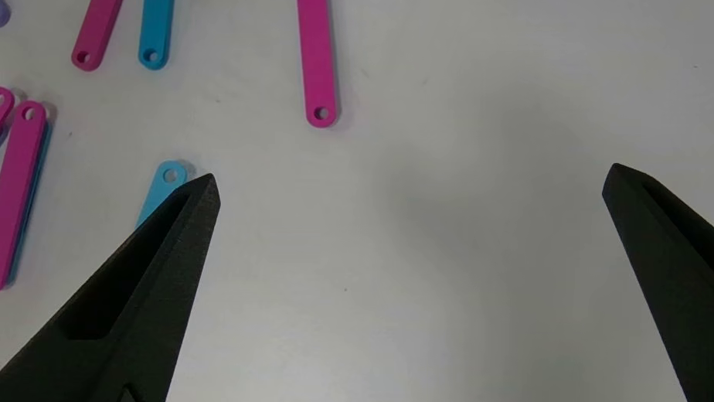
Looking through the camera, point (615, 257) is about 31 centimeters away.
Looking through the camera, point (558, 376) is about 30 centimeters away.
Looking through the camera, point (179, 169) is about 33 centimeters away.
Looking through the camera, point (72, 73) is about 36 centimeters away.
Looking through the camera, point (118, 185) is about 34 centimeters away.
